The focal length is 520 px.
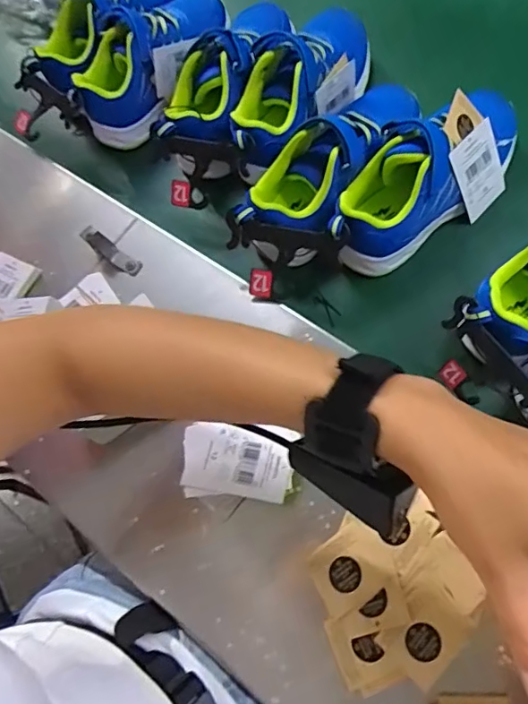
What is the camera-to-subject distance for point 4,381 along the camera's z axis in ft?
0.915

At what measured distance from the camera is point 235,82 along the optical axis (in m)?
0.482

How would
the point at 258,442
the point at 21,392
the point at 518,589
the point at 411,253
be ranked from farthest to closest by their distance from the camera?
the point at 411,253
the point at 258,442
the point at 21,392
the point at 518,589

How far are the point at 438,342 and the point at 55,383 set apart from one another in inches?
12.18

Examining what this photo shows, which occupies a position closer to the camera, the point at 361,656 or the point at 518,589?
the point at 518,589

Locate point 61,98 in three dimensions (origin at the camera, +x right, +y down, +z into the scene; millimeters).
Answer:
(-202, -257, 547)

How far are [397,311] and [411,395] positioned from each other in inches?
9.01

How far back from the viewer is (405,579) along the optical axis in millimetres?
342

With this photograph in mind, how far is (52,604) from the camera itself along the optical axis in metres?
0.419

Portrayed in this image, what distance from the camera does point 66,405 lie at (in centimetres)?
28.6

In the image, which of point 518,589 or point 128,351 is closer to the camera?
point 518,589

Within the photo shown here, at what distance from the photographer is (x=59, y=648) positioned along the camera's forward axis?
33.5 centimetres

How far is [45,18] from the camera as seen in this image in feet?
2.249

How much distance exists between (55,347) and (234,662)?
24.9 cm

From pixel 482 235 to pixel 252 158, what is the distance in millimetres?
224

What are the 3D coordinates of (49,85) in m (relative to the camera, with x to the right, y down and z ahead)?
(-0.214, -0.271, 0.549)

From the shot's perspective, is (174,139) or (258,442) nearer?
(258,442)

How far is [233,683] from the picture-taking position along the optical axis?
14.35 inches

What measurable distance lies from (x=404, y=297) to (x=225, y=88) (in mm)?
260

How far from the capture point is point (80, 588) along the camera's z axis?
0.430m

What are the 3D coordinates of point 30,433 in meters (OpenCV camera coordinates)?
(-0.119, 0.043, 0.286)

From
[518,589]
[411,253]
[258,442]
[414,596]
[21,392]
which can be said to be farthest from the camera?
[411,253]

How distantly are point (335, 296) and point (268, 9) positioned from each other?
32.3 centimetres
